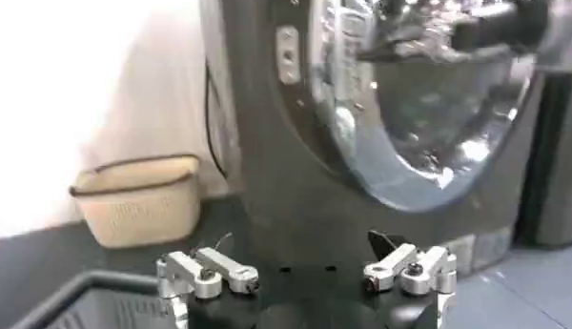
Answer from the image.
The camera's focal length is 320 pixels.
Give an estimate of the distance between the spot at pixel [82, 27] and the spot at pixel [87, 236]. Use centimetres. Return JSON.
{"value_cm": 77.3}
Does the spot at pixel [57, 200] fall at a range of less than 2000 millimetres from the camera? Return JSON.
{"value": true}
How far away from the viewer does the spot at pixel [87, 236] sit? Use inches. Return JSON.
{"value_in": 47.0}
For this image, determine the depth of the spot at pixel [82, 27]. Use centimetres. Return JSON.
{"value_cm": 115.0}
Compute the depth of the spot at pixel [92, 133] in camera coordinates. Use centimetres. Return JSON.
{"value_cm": 126.6}
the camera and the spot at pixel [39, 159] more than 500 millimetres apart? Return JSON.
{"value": true}
